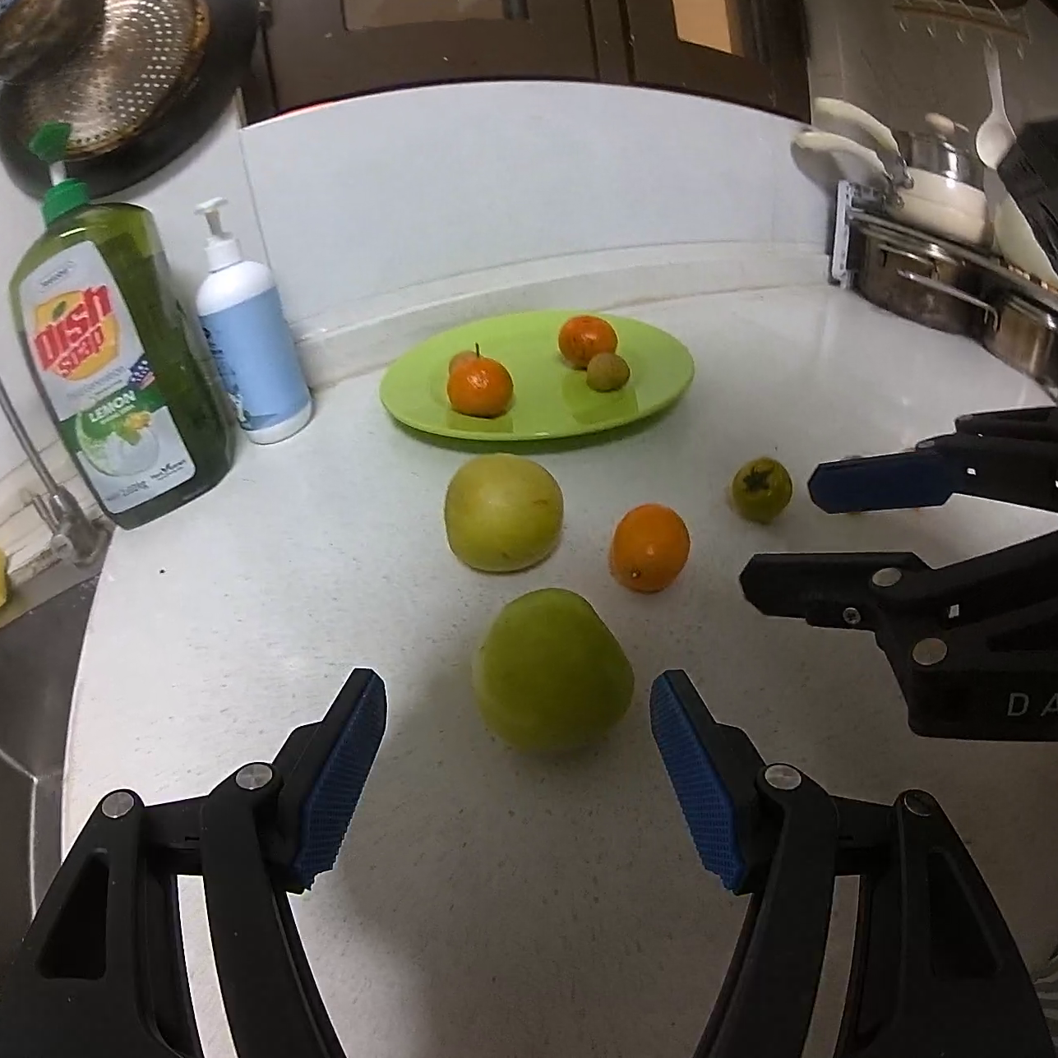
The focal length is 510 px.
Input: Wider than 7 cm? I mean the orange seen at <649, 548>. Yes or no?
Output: no
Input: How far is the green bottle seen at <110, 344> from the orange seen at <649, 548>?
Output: approximately 31.7 cm
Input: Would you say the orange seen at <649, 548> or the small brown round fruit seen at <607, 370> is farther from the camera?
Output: the small brown round fruit
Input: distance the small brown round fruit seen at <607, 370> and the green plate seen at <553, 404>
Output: approximately 4.2 cm
